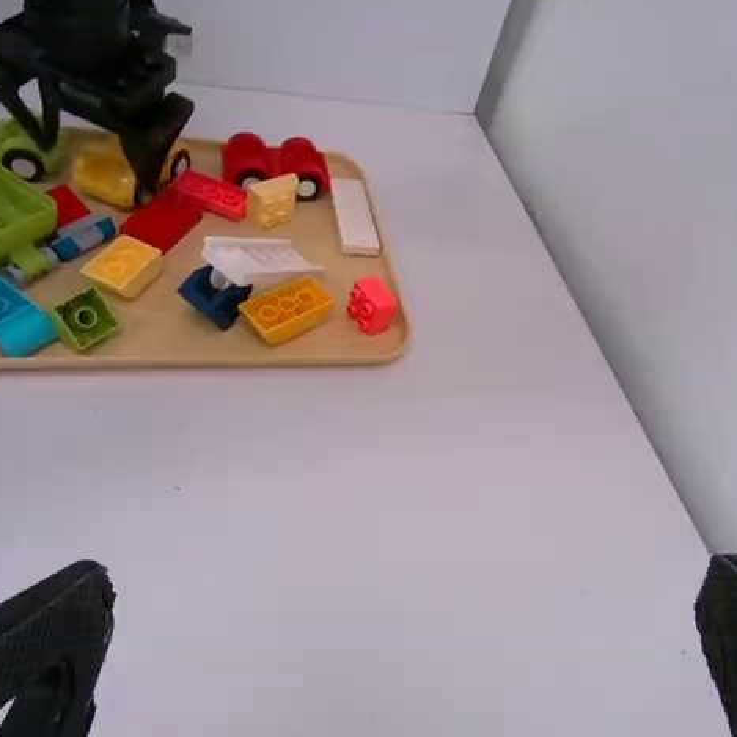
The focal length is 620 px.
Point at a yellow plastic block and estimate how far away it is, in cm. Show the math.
Position in the image: (297, 305)
Endpoints: (253, 327), (326, 291)
Span in the image = √((326 - 253)² + (327 - 291)²) = 81 px
Actual span ≈ 6.2 cm
Distance = focal length × actual span / span in the image = 620 × 6.2 / 81 = 47.5 cm
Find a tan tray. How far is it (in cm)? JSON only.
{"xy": [164, 335], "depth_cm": 42.8}
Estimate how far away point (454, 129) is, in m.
0.735
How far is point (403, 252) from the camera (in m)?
0.560
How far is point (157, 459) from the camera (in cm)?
37.2
